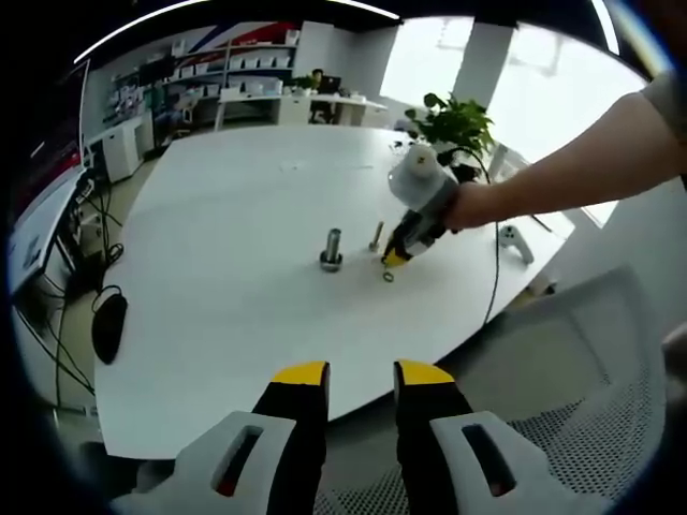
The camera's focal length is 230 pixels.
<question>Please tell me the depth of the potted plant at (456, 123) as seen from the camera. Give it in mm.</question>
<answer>780 millimetres</answer>
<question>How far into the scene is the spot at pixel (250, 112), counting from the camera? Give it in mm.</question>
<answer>3621 millimetres</answer>
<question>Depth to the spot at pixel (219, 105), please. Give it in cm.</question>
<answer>201.1 centimetres</answer>
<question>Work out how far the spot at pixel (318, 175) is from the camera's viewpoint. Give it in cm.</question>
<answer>58.4 centimetres</answer>
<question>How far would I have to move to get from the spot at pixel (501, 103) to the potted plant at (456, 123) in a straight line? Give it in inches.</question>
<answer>77.4 inches</answer>
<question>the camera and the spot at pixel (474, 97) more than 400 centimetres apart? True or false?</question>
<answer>false</answer>
